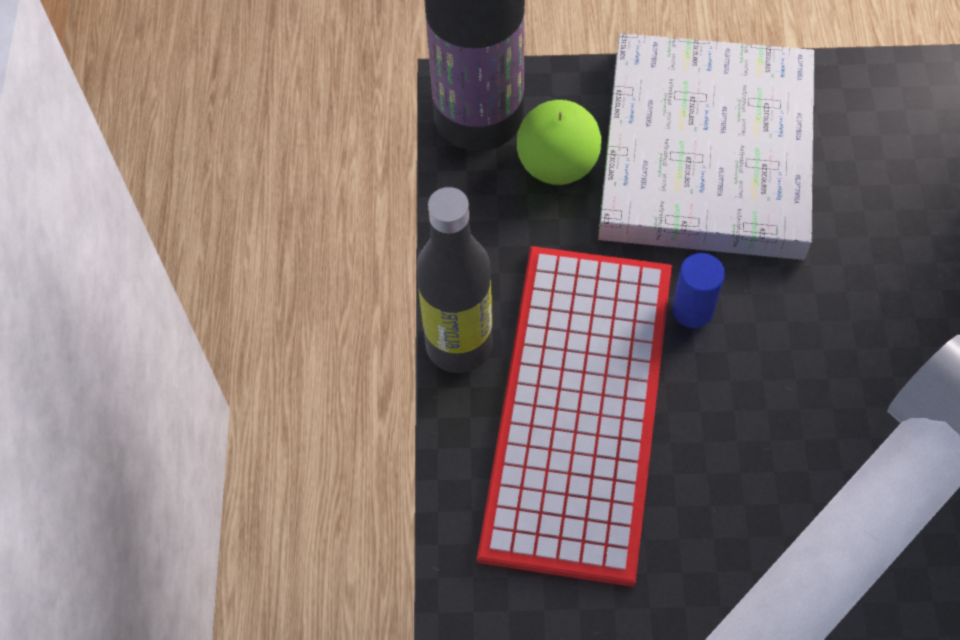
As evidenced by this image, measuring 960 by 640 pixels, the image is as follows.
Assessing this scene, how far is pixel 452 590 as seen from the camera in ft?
3.585

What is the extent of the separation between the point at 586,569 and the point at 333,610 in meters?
0.977

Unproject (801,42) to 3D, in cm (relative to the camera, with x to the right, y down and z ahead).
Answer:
(59.3, -51.2, 245.7)

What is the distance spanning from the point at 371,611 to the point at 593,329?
3.094 ft

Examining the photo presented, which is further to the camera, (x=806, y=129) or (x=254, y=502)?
(x=254, y=502)

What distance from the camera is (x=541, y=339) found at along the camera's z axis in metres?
1.178

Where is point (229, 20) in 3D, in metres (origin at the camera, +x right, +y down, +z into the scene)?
(-0.472, -0.564, 2.509)

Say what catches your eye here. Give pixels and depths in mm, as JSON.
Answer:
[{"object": "cylinder", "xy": [697, 290], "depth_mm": 1139}, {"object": "keyboard", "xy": [578, 418], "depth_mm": 1146}]

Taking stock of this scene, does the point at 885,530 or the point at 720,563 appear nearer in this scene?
the point at 885,530

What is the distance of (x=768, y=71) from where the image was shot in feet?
4.233

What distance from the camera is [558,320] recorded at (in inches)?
46.72

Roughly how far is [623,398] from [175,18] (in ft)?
5.437

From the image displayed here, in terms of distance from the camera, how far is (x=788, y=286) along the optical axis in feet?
3.993

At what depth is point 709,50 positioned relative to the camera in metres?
1.303

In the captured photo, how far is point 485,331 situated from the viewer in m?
1.140

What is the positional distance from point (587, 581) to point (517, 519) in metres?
0.076

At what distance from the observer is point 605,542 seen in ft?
3.590

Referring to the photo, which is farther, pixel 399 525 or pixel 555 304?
pixel 399 525
